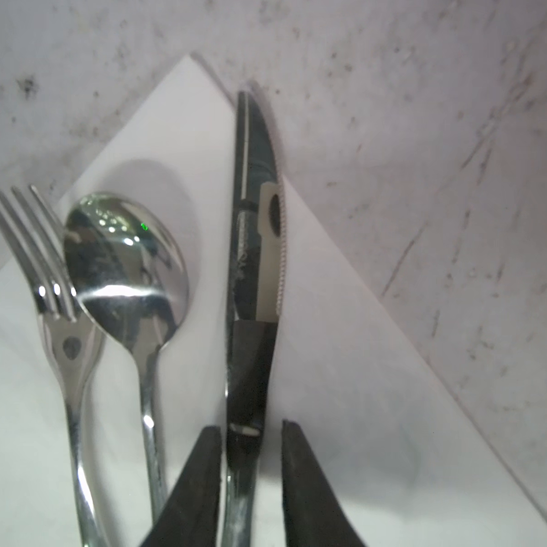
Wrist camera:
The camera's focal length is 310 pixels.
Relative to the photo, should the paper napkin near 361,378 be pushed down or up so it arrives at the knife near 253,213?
up
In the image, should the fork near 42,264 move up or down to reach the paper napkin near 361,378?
down
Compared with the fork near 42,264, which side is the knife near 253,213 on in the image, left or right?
right
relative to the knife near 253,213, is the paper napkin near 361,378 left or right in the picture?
right
